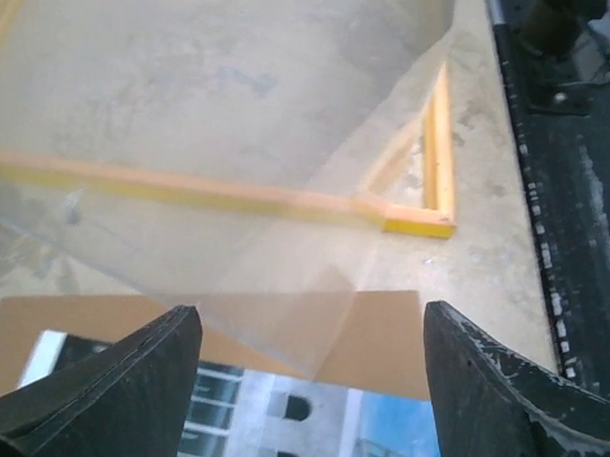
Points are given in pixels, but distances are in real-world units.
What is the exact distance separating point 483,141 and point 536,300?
0.17 meters

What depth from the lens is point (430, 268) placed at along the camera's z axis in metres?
0.45

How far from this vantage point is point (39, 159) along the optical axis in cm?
45.7

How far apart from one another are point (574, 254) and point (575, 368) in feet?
0.34

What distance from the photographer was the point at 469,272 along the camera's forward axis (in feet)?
1.49

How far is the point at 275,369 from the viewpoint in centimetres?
39.5

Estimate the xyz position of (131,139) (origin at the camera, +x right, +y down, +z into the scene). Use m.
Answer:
(-0.146, -0.076, 0.481)

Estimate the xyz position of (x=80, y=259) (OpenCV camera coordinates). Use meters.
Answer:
(-0.165, 0.023, 0.422)

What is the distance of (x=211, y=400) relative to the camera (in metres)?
0.38

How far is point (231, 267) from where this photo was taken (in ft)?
1.42

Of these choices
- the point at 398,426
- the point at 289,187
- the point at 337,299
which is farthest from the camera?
the point at 289,187

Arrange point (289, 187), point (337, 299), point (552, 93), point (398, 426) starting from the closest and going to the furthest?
point (398, 426)
point (337, 299)
point (289, 187)
point (552, 93)

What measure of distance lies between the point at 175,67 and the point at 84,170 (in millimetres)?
135

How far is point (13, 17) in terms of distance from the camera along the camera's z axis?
53.4 cm

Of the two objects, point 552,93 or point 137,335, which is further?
point 552,93

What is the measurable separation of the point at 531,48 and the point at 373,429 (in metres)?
0.42

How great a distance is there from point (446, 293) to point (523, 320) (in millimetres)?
67

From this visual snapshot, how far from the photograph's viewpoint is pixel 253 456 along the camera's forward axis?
36.5cm

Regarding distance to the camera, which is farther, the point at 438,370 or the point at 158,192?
the point at 158,192

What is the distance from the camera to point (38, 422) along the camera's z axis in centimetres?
7.6

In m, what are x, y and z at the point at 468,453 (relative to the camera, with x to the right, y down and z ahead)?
(0.030, 0.042, 0.102)

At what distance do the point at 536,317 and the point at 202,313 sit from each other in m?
0.26
